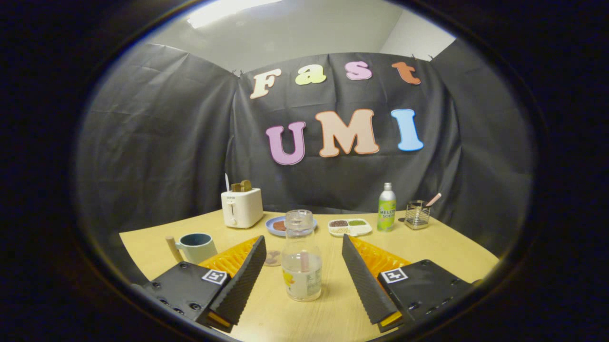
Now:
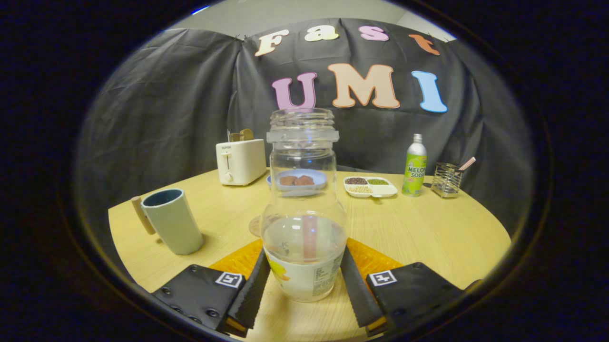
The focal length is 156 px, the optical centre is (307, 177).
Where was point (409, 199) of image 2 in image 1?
[383, 234]
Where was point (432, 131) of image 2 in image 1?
[408, 169]
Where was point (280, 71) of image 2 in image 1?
[273, 117]
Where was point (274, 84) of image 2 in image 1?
[267, 132]
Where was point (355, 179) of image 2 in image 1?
[338, 222]
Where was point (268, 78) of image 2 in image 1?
[262, 124]
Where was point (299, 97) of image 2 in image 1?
[291, 146]
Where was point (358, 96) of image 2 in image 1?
[342, 144]
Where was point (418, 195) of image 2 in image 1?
[390, 230]
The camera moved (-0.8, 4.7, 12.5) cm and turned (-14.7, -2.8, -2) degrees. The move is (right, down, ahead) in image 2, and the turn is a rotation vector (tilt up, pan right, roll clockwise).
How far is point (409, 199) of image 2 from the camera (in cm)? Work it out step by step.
In image 1: (383, 234)
Lens distortion: too large to triangulate
Estimated depth ≈ 36.5 cm
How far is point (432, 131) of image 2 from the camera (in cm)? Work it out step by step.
In image 1: (408, 169)
Lens distortion: too large to triangulate
Estimated depth ≈ 55.3 cm
